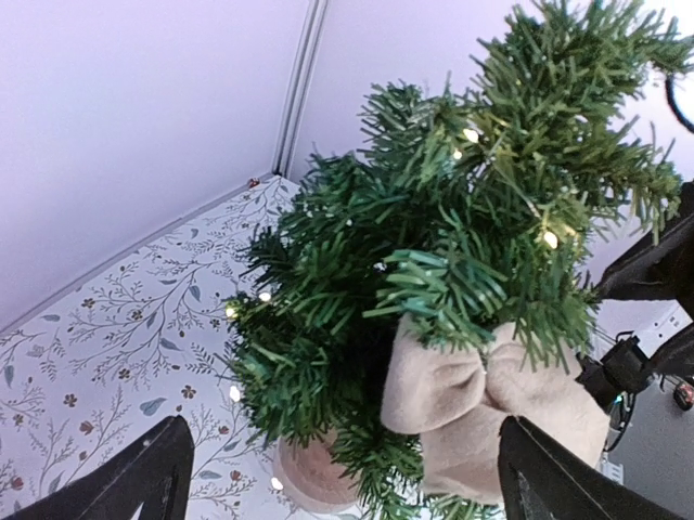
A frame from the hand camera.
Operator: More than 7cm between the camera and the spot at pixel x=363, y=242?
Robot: yep
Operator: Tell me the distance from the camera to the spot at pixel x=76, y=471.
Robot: roughly 25.8cm
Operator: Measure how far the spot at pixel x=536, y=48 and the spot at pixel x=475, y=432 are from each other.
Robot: roughly 14.1cm
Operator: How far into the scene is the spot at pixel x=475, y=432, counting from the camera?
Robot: roughly 11.4cm
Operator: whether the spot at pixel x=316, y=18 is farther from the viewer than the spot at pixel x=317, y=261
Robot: yep
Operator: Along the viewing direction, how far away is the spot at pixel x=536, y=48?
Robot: roughly 10.9cm
